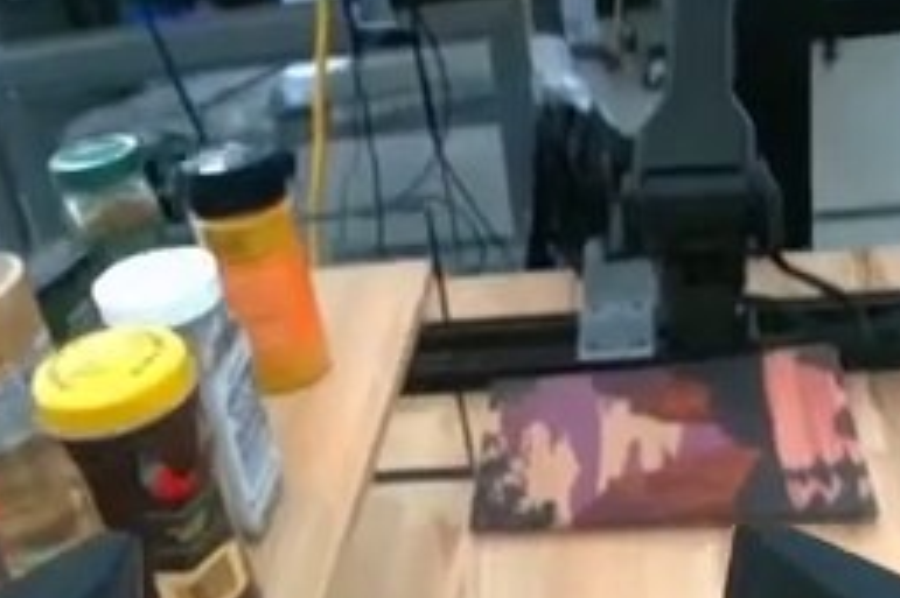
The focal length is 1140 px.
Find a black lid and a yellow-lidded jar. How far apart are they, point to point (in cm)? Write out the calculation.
Black lid: at (236, 176), depth ≈ 48.3 cm
Yellow-lidded jar: at (117, 382), depth ≈ 33.4 cm
Offset in the image plane ≈ 9.0 cm
Depth offset = 48.3 - 33.4 = 14.9 cm
Total distance = sqrt(offset in the image plane^2 + depth offset^2) = sqrt(9.0^2 + 14.9^2) = 17.4 cm
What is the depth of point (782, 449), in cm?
64.3
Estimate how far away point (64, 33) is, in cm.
274.8
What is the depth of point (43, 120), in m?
2.791
